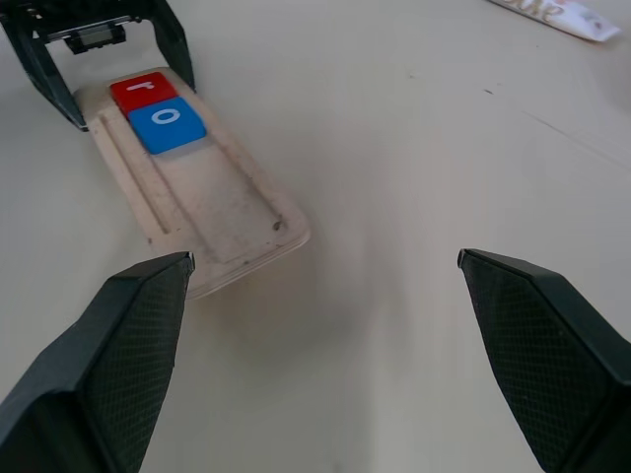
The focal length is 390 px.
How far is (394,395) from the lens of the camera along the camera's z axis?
0.508 ft

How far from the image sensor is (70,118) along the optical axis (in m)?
0.22

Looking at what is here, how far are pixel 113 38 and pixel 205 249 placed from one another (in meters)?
0.18

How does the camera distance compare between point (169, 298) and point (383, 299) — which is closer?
point (169, 298)

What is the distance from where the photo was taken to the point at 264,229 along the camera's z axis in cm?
16.8

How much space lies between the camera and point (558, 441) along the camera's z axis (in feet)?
0.21

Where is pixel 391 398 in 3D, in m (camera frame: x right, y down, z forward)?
(0.033, 0.065, 0.154)

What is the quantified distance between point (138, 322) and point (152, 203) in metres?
0.12

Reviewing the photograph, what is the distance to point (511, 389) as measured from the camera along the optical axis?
0.08 meters

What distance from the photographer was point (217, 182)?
0.19 m

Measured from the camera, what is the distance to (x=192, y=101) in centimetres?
22.8

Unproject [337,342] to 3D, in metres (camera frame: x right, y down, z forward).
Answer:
(0.012, 0.046, 0.168)

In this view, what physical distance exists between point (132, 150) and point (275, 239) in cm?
9.7

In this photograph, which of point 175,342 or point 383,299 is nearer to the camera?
point 175,342

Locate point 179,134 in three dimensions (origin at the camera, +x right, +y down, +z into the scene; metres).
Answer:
(-0.069, -0.054, 0.205)

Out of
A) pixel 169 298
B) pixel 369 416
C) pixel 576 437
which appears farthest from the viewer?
pixel 369 416

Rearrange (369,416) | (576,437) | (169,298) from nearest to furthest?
1. (576,437)
2. (169,298)
3. (369,416)

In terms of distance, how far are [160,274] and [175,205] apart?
0.10 meters

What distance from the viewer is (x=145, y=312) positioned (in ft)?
0.24

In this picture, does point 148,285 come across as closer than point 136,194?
Yes

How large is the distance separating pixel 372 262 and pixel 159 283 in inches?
5.10

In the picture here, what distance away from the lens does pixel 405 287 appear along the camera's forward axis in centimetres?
18.6
